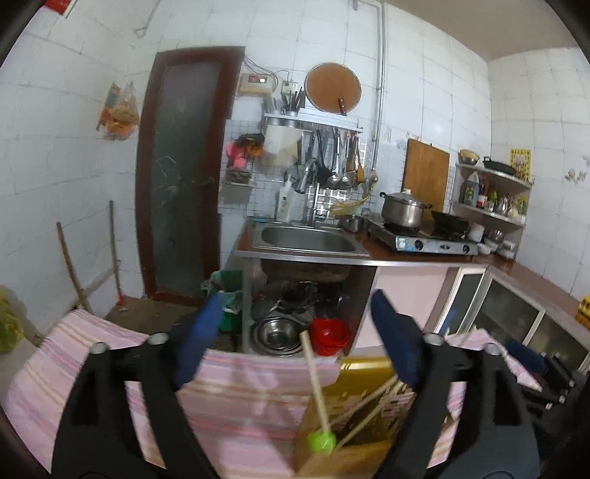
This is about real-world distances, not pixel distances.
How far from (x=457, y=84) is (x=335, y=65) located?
3.892 ft

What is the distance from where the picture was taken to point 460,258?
110.2 centimetres

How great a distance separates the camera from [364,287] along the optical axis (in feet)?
3.465

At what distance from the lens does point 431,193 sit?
148.4cm

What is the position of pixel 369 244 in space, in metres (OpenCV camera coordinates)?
(0.390, 0.051, 1.146)

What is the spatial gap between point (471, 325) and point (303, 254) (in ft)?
4.406

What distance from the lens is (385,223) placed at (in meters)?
1.245

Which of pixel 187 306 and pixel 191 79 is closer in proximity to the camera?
pixel 191 79

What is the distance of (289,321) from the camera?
1191mm

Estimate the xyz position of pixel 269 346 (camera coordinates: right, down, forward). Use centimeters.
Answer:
(-13.3, 58.8, 109.8)

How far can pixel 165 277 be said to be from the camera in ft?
4.950

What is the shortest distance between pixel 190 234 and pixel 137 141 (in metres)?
0.769

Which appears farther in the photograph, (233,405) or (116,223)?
(116,223)

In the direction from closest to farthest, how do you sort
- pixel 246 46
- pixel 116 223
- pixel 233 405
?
1. pixel 233 405
2. pixel 246 46
3. pixel 116 223

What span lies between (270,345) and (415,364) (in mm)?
1187

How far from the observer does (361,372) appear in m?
0.184

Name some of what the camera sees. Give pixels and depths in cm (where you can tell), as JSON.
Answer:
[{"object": "yellow box", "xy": [353, 416], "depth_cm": 20.5}, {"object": "lime-green ball", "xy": [322, 442]}]

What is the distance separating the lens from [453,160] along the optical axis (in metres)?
1.458
